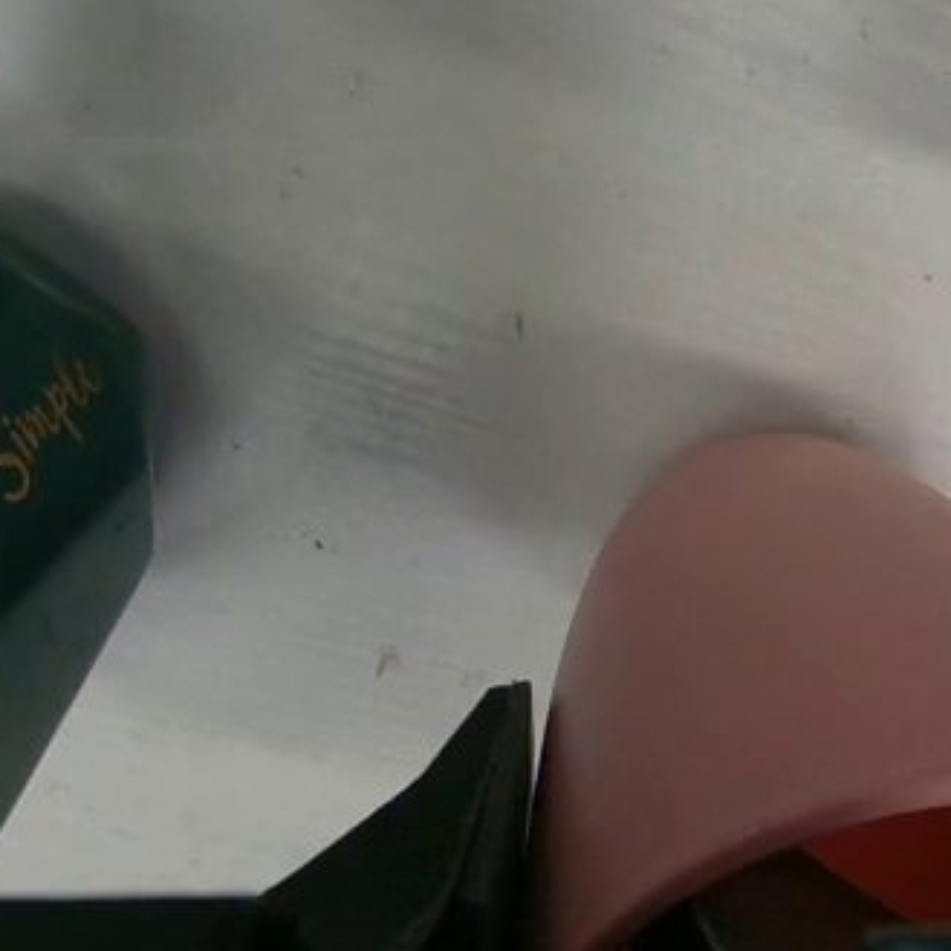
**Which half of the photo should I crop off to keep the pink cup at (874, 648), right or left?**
left

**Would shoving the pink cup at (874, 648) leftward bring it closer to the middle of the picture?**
yes

